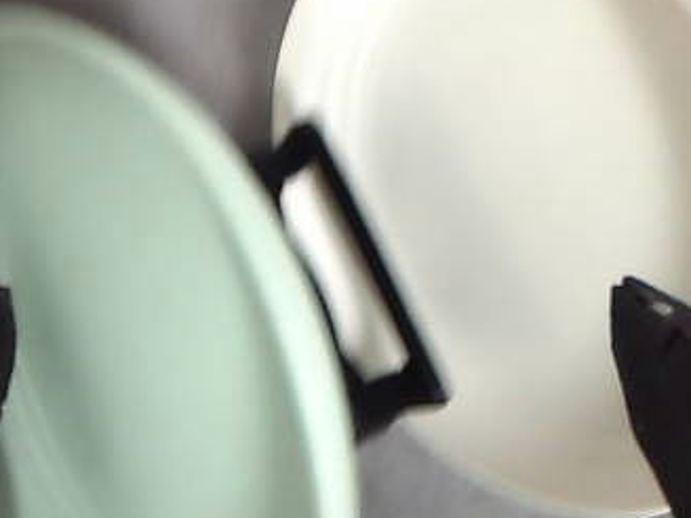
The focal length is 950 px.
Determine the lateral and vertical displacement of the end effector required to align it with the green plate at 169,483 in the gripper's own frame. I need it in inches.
1.6 in left / 4.5 in down.

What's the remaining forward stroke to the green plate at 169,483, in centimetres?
9.7 cm.

